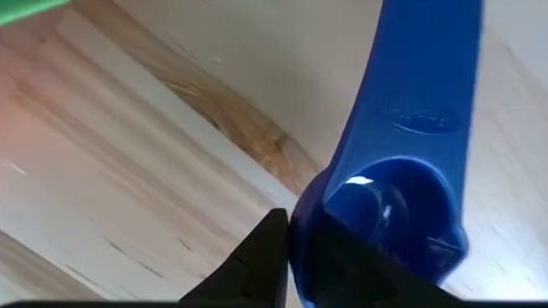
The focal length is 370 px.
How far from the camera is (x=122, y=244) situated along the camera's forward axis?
0.147 metres

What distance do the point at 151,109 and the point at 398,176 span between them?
0.285ft

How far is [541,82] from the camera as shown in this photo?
13.5 cm

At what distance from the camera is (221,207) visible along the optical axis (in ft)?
0.472

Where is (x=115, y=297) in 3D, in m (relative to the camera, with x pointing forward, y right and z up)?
(0.154, -0.067, -0.060)

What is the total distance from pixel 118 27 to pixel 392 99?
0.301 ft

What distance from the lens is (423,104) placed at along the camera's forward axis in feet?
0.372

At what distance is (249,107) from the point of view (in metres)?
0.134

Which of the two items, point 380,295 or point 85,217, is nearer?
point 380,295

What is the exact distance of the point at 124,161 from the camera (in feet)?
0.451

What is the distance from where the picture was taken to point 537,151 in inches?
5.59

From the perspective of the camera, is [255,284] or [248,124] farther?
[248,124]

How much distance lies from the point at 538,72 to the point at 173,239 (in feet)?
0.487

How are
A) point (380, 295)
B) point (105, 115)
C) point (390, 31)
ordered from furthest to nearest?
point (105, 115) > point (390, 31) > point (380, 295)

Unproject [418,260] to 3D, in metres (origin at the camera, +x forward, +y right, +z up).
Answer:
(0.117, 0.045, -0.033)

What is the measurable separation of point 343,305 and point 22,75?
0.422ft

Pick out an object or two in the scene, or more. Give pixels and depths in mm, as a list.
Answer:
- small dark blue-purple cup [402,181]: 117 mm
- long flat handle [429,55]: 116 mm

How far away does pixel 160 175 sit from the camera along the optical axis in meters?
0.139
